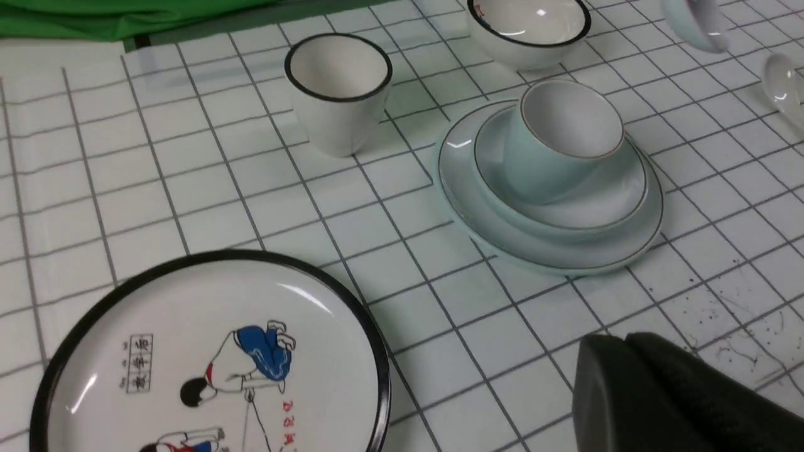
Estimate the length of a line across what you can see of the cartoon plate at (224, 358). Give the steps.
True size ≈ 18.3 cm
Edges: (56, 351), (385, 351)
Apparent size = 385 − 56 = 329 px
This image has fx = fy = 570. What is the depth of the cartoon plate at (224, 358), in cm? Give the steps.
Depth = focal length × true size ÷ apparent size = 570 × 18.3 ÷ 329 = 31.7 cm
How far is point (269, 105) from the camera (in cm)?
48.0
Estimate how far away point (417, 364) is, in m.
0.36
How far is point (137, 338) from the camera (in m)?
0.34
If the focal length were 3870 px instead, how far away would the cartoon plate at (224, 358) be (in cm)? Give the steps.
Depth = focal length × true size ÷ apparent size = 3870 × 18.3 ÷ 329 = 215.3 cm
